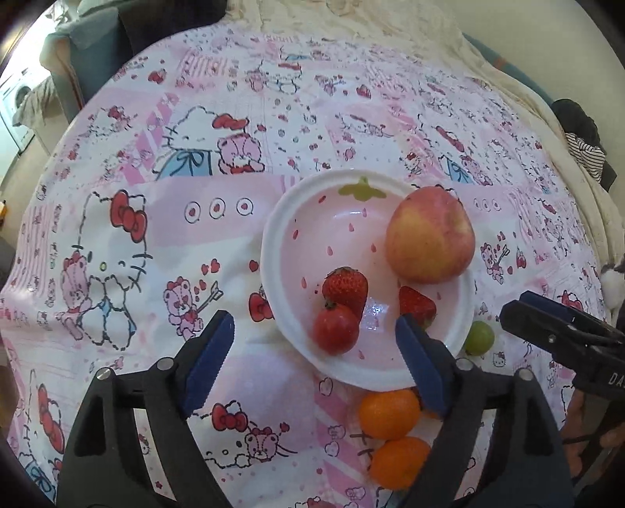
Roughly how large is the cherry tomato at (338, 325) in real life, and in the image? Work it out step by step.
Real size ≈ 3.2 cm
Edges: (322, 350), (350, 308)
Size in the image = √((350 − 322)² + (350 − 308)²) = 50 px
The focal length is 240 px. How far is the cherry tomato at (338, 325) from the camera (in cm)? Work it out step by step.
Distance = focal length × real size ÷ size in the image = 240 × 3.2 ÷ 50 = 15.4 cm
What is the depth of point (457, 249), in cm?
15.7
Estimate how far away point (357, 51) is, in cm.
43.8
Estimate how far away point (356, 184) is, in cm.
22.7
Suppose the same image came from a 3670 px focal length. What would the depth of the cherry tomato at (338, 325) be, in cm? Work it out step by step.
Distance = focal length × real size ÷ size in the image = 3670 × 3.2 ÷ 50 = 234.9 cm
